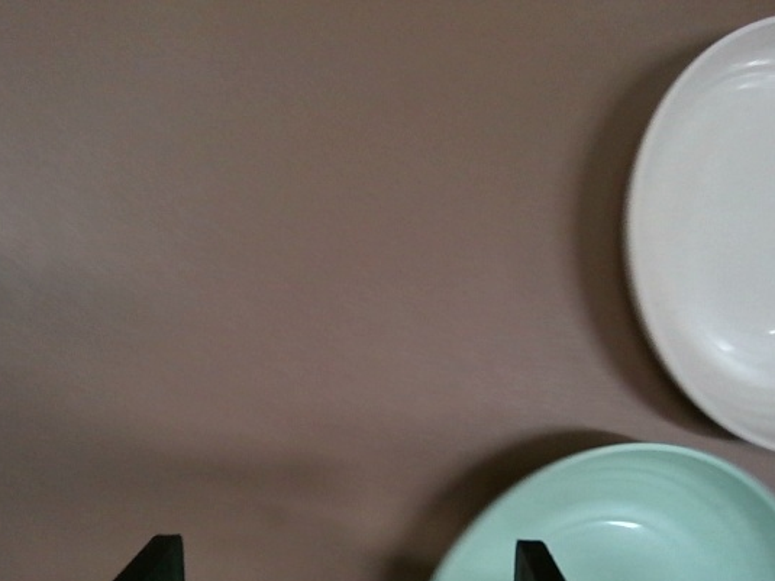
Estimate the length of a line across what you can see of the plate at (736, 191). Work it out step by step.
True size ≈ 18.5 cm
Opposite edges: (735, 32), (735, 432)
Size in pixels = 432 - 32 = 400 px
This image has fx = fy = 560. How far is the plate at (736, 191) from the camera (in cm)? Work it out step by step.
Depth = focal length × true size / size in pixels = 560 × 18.5 / 400 = 25.9 cm
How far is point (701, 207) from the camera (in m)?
0.270
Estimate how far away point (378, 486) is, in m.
0.237
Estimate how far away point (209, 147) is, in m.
0.223
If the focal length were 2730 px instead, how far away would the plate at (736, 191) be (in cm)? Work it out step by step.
Depth = focal length × true size / size in pixels = 2730 × 18.5 / 400 = 126.3 cm
